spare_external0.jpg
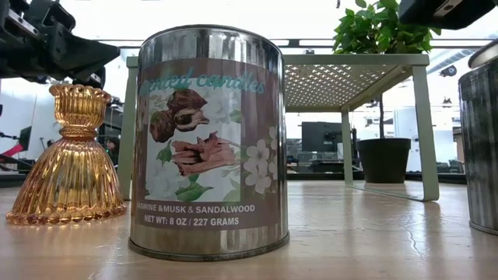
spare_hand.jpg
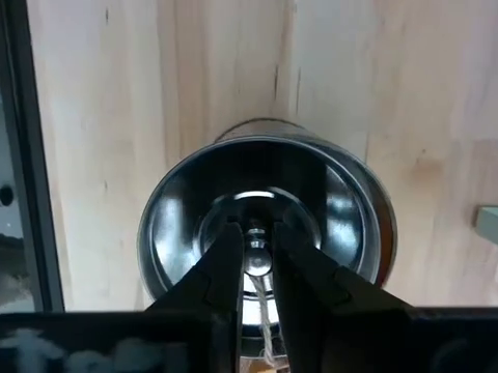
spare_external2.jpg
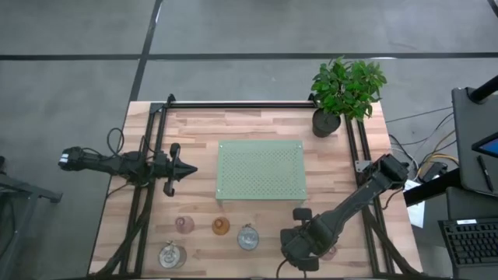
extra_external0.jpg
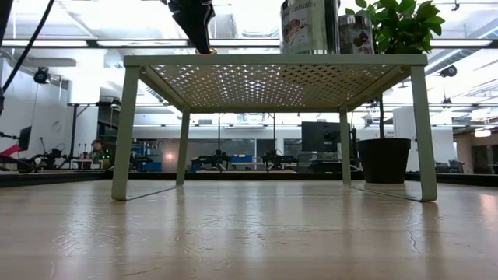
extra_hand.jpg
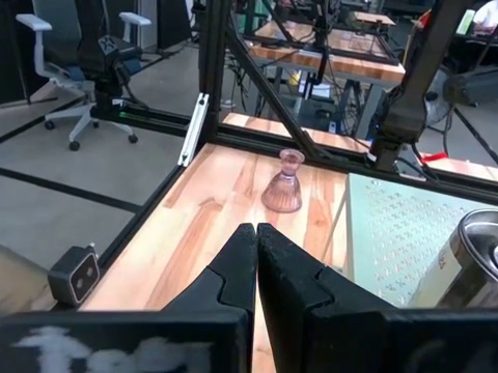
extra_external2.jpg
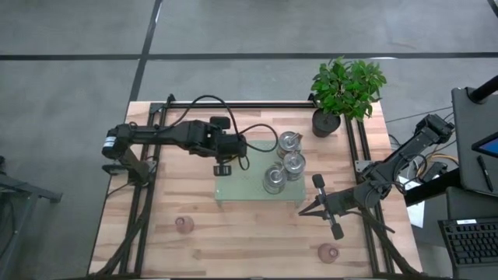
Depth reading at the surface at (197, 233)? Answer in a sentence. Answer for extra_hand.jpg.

The camera sees the surface at (197, 233) at a depth of 49.2cm.

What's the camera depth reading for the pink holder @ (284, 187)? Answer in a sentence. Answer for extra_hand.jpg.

The pink holder @ (284, 187) is at a depth of 56.2cm.

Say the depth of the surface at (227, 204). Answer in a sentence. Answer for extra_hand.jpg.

Along the camera's viewing axis, the surface at (227, 204) is 56.0cm out.

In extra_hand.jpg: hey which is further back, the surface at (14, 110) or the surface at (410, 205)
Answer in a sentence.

Of the two, the surface at (14, 110) and the surface at (410, 205), the farther is the surface at (14, 110).

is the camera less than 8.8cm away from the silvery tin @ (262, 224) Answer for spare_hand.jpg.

No

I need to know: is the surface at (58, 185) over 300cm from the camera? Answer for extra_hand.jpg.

No

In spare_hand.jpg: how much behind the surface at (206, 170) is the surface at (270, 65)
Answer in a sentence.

The surface at (270, 65) is more remote from the camera than the surface at (206, 170) by 6.4cm.

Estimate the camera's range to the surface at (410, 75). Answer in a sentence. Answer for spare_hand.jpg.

The distance between the lens and the surface at (410, 75) is 18.6cm.

